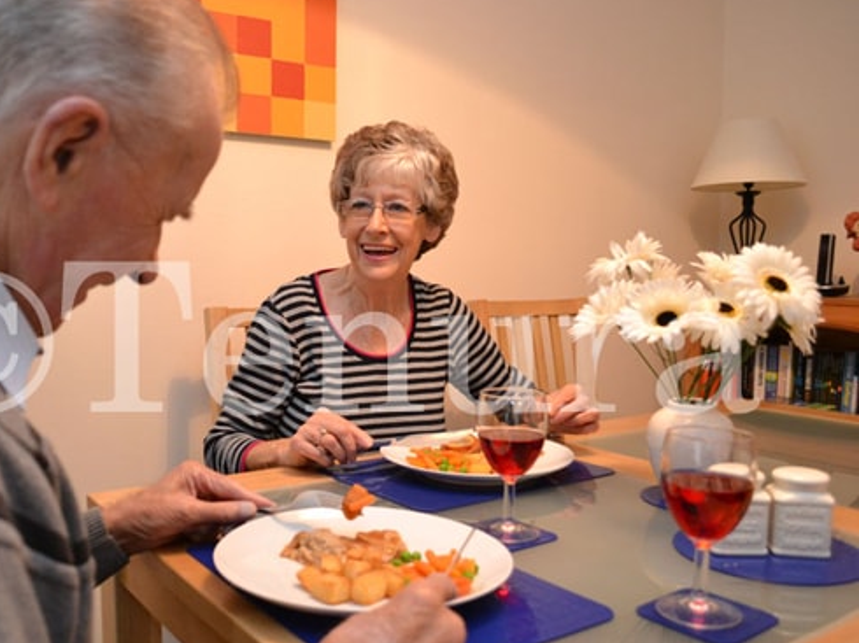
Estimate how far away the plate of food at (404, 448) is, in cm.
121.6
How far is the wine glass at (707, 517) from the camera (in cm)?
75.4
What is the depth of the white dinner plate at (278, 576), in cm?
86.7
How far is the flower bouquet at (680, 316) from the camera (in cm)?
101.9
